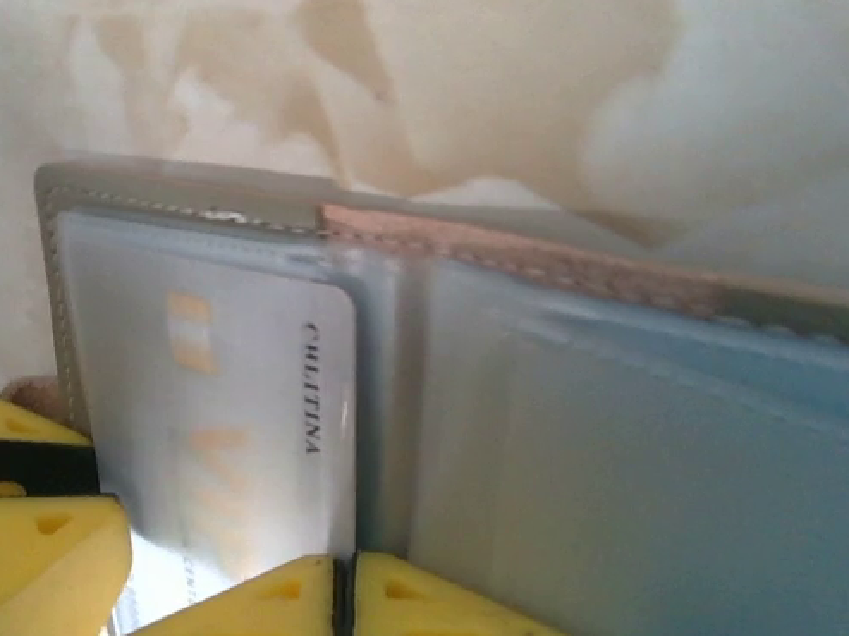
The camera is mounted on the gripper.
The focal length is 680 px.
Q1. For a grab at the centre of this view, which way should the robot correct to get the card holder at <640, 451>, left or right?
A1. right

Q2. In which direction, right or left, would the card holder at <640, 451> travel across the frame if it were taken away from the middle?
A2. right

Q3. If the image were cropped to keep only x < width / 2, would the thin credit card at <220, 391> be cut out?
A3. no

